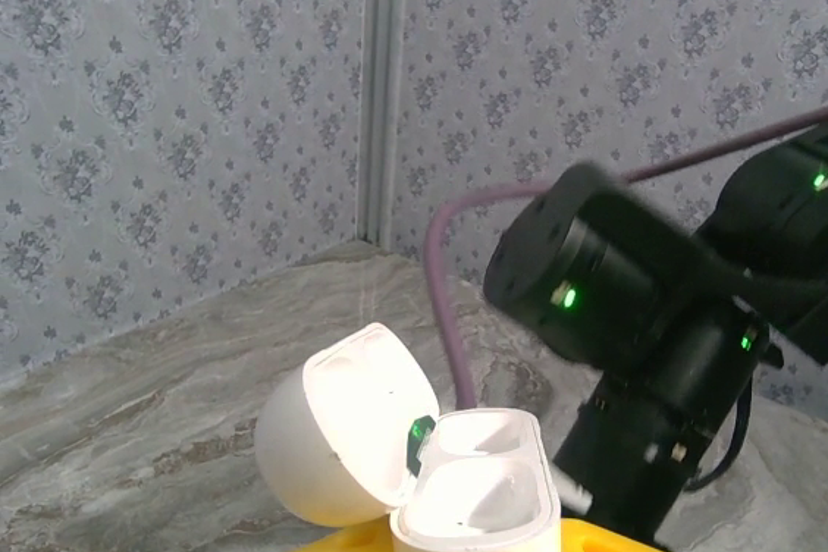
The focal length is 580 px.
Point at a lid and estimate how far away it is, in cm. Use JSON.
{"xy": [335, 454], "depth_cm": 6.2}
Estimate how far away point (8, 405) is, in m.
0.498
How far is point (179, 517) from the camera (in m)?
0.426
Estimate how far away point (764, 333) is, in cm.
24.7
